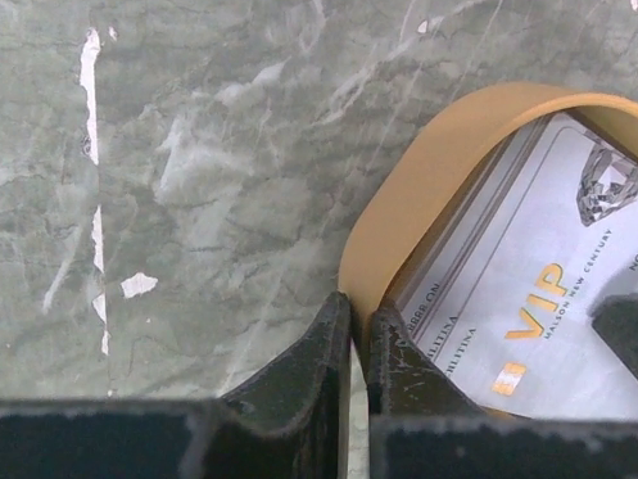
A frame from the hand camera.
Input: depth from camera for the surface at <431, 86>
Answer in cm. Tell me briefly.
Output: It's roughly 16.0 cm from the lens.
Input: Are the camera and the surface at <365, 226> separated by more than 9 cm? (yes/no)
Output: yes
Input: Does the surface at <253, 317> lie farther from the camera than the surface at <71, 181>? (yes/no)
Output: yes
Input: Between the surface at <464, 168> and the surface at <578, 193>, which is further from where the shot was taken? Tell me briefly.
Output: The surface at <578, 193> is deeper.
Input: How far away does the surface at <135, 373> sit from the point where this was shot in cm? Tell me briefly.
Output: Roughly 16.4 cm from the viewpoint.
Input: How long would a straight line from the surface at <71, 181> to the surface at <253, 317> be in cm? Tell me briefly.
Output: Somewhere around 6.1 cm.
